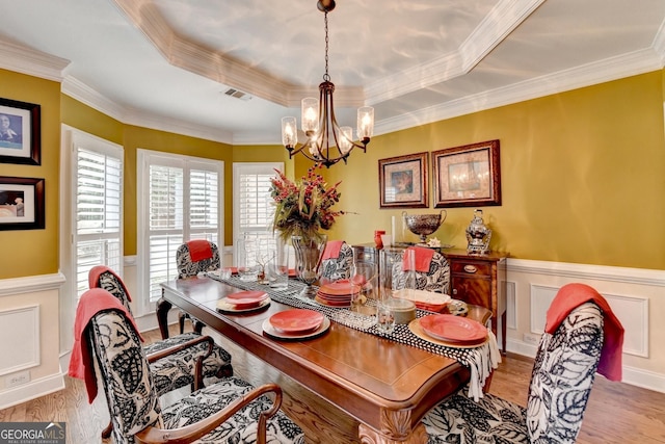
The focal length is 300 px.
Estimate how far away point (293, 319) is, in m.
1.47
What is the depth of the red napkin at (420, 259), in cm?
219.9
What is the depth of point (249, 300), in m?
1.80
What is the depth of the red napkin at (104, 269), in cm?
158.2
